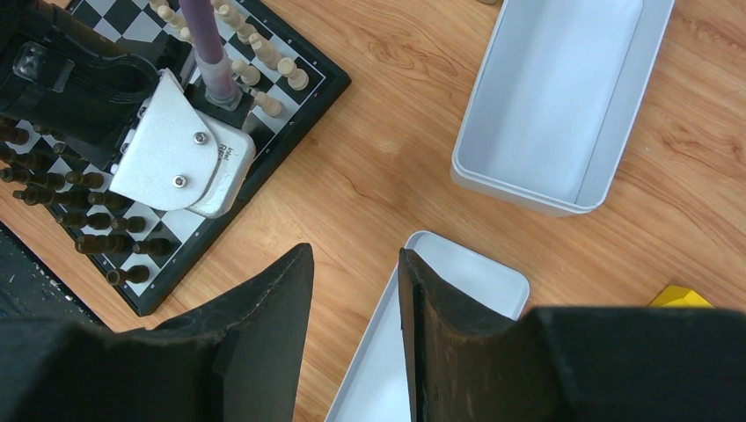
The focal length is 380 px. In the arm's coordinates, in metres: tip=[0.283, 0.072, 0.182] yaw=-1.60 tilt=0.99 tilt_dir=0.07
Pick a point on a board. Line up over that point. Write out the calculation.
Board: pixel (120, 18)
Going straight down, the gripper lands at: (393, 250)
Offset right in the picture ≈ -0.262 m
Offset up in the picture ≈ 0.225 m
Picture right, in the arm's axes = (cos(yaw), sin(yaw)) = (cos(-1.60), sin(-1.60)) = (-0.029, -1.000)
Picture up, in the arm's axes = (-sin(yaw), cos(yaw)) = (1.000, -0.029)
Move = offset right * picture right + offset up * picture up = -0.262 * (-0.029, -1.000) + 0.225 * (1.000, -0.029) = (0.233, 0.255) m
Target = tip + move = (0.283, 0.072) + (0.233, 0.255) = (0.516, 0.327) m
Distance to move = sqrt(0.233^2 + 0.255^2) = 0.345 m
Lined up already (within 0.02 m)? 0.345 >= 0.02, so no
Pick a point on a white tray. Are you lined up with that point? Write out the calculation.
White tray: pixel (371, 400)
Going straight down, the gripper lands at: (393, 250)
Offset right in the picture ≈ -0.019 m
Offset up in the picture ≈ -0.123 m
Picture right, in the arm's axes = (cos(yaw), sin(yaw)) = (cos(-1.60), sin(-1.60)) = (-0.029, -1.000)
Picture up, in the arm's axes = (-sin(yaw), cos(yaw)) = (1.000, -0.029)
Move = offset right * picture right + offset up * picture up = -0.019 * (-0.029, -1.000) + (-0.123) * (1.000, -0.029) = (-0.122, 0.023) m
Target = tip + move = (0.283, 0.072) + (-0.122, 0.023) = (0.161, 0.095) m
Distance to move = sqrt((-0.122)^2 + 0.023^2) = 0.124 m
Lined up (within 0.02 m)? 0.124 >= 0.02, so no
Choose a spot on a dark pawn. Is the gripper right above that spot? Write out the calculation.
Dark pawn: pixel (135, 274)
Going straight down, the gripper lands at: (393, 250)
Offset right in the picture ≈ -0.224 m
Offset up in the picture ≈ -0.020 m
Picture right, in the arm's axes = (cos(yaw), sin(yaw)) = (cos(-1.60), sin(-1.60)) = (-0.029, -1.000)
Picture up, in the arm's axes = (-sin(yaw), cos(yaw)) = (1.000, -0.029)
Move = offset right * picture right + offset up * picture up = -0.224 * (-0.029, -1.000) + (-0.020) * (1.000, -0.029) = (-0.014, 0.225) m
Target = tip + move = (0.283, 0.072) + (-0.014, 0.225) = (0.269, 0.297) m
Distance to move = sqrt((-0.014)^2 + 0.225^2) = 0.225 m
Lined up (within 0.02 m)? 0.225 >= 0.02, so no
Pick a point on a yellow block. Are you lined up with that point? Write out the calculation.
Yellow block: pixel (679, 294)
Going straight down, the gripper lands at: (393, 250)
Offset right in the picture ≈ 0.200 m
Offset up in the picture ≈ -0.031 m
Picture right, in the arm's axes = (cos(yaw), sin(yaw)) = (cos(-1.60), sin(-1.60)) = (-0.029, -1.000)
Picture up, in the arm's axes = (-sin(yaw), cos(yaw)) = (1.000, -0.029)
Move = offset right * picture right + offset up * picture up = 0.200 * (-0.029, -1.000) + (-0.031) * (1.000, -0.029) = (-0.037, -0.199) m
Target = tip + move = (0.283, 0.072) + (-0.037, -0.199) = (0.246, -0.127) m
Distance to move = sqrt((-0.037)^2 + (-0.199)^2) = 0.202 m
Lined up (within 0.02 m)? 0.202 >= 0.02, so no
